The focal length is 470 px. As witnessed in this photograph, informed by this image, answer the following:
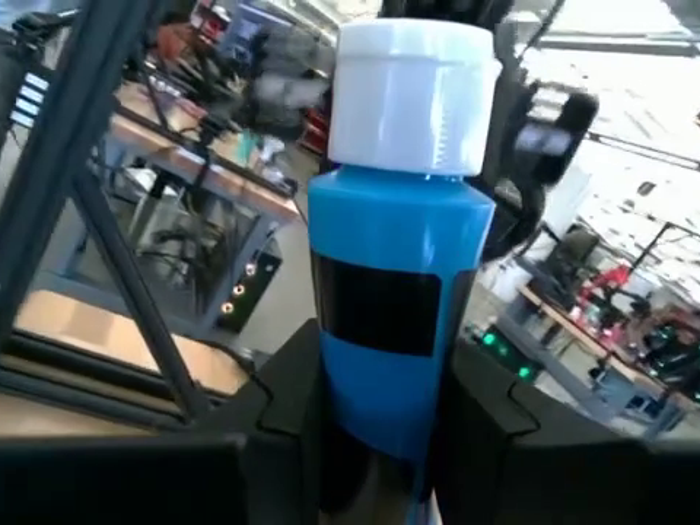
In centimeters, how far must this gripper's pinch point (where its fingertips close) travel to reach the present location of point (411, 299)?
3.7

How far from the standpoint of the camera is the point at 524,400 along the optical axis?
69 millimetres

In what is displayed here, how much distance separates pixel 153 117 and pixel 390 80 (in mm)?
1830

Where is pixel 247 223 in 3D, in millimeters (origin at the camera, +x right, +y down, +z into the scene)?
(-422, -159, 1922)

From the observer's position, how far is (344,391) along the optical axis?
0.082 m

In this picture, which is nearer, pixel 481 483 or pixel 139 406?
pixel 481 483

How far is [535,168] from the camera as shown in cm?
28.0

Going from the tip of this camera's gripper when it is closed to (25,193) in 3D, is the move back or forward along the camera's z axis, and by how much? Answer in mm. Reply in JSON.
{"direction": "forward", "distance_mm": 251}

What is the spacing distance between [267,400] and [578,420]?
4.2 centimetres

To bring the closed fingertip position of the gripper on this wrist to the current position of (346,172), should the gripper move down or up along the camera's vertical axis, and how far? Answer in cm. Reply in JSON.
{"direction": "up", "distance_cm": 3.2}

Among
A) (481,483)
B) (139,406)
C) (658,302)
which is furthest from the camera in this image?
(658,302)

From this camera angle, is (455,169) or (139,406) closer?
(455,169)

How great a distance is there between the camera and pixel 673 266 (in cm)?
392.2

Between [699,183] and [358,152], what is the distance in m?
4.836

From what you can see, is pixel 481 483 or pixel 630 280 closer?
pixel 481 483

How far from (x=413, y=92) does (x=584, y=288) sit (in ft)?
13.706

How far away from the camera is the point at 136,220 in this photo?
8.273 feet

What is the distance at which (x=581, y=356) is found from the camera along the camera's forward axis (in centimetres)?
350.4

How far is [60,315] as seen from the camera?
21.95 inches

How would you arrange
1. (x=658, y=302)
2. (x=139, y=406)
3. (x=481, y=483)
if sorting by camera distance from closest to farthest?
(x=481, y=483)
(x=139, y=406)
(x=658, y=302)

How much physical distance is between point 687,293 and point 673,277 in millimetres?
157

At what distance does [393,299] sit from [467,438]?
0.077ft

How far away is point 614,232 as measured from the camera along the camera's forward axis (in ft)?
13.776

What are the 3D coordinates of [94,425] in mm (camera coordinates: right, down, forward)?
(-250, 159, 451)

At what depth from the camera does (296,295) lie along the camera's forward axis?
3.255 metres

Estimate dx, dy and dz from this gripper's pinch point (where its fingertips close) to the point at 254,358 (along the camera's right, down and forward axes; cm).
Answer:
(-14.3, 11.9, 56.7)

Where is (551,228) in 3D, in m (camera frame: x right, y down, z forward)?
(1.854, -0.317, 4.439)
